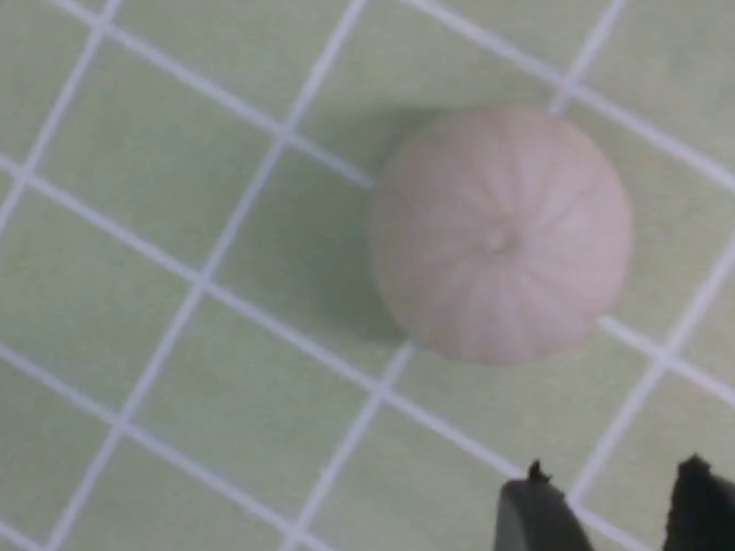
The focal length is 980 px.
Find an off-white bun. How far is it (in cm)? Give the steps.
Location: (499, 232)
Edge pixels: (370, 236), (632, 236)
Apparent size = 632 - 370 = 262 px
Real size ≈ 5.2 cm
Depth = focal length · real size / apparent size = 980 · 5.2 / 262 = 19.5 cm
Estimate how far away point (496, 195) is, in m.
0.196
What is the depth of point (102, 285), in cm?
23.4
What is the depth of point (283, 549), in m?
0.235
